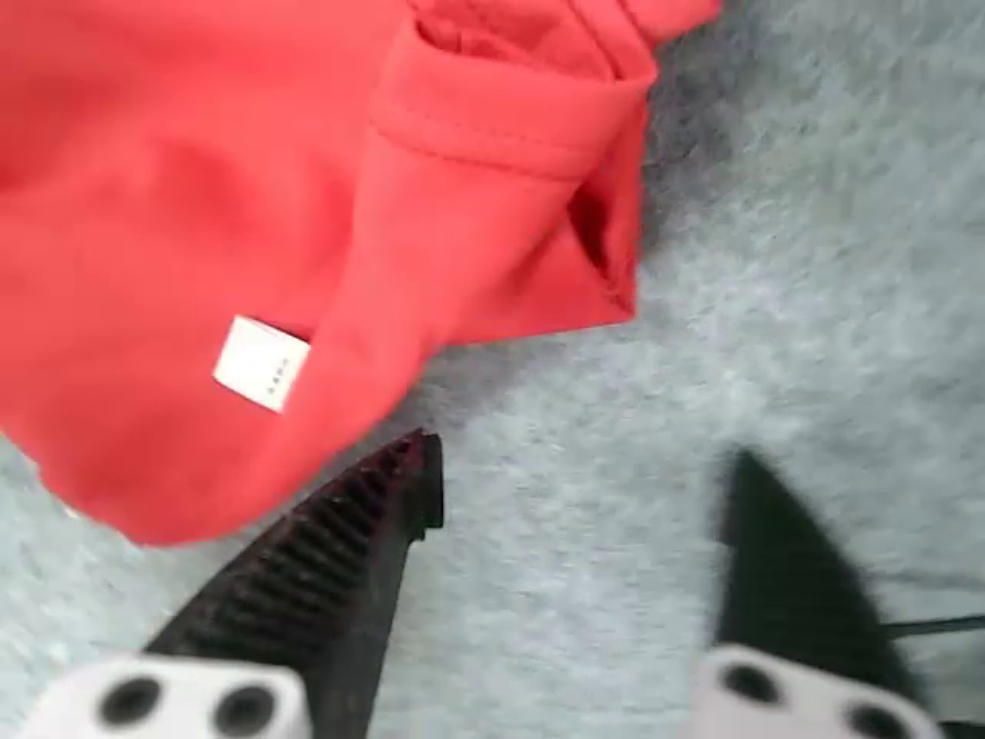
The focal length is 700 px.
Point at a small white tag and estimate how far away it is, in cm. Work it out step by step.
Pixel: (262, 357)
Endpoints: (245, 396), (274, 328)
Size in pixels = sqrt((274 - 245)^2 + (396 - 328)^2) = 74 px
True size ≈ 2.0 cm
Depth = focal length * true size / size in pixels = 700 * 2.0 / 74 = 18.9 cm
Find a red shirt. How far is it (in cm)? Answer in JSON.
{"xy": [162, 165], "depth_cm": 16.4}
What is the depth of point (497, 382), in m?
0.179
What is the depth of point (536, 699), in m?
0.221
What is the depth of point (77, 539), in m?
0.214
